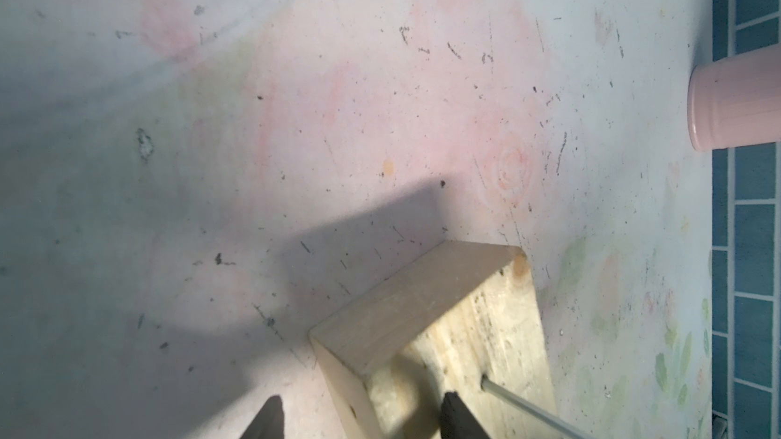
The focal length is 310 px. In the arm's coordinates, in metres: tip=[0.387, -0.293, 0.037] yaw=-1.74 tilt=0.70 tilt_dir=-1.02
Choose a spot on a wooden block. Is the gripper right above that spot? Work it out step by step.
Wooden block: at (446, 325)
Where the gripper would land: (360, 400)
Offset right in the image ≈ 0.020 m
Offset up in the image ≈ 0.022 m
Image right, in the arm's axes = (cos(yaw), sin(yaw)) = (cos(-1.74), sin(-1.74)) = (-0.168, -0.986)
Image up, in the arm's axes = (-sin(yaw), cos(yaw)) = (0.986, -0.168)
Move = offset right × image right + offset up × image up = 0.020 × (-0.168, -0.986) + 0.022 × (0.986, -0.168) = (0.018, -0.023) m
Target = tip + move = (0.387, -0.293) + (0.018, -0.023) = (0.405, -0.316) m
Length of the move = √(0.018² + (-0.023)²) = 0.029 m
Lined up (within 0.02 m)? 0.029 ≥ 0.02, so no
